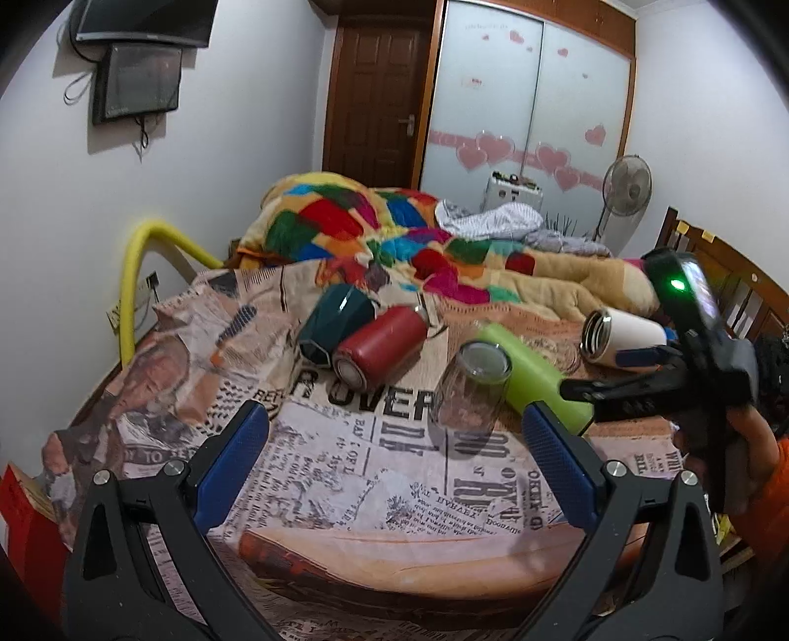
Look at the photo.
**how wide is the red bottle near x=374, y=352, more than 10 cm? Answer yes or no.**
no

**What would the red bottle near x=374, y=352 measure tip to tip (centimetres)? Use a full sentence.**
In real life, the red bottle near x=374, y=352 is about 12.4 cm long.

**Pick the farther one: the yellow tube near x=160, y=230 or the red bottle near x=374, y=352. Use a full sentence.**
Between the red bottle near x=374, y=352 and the yellow tube near x=160, y=230, the one that lies farther from the camera is the yellow tube.

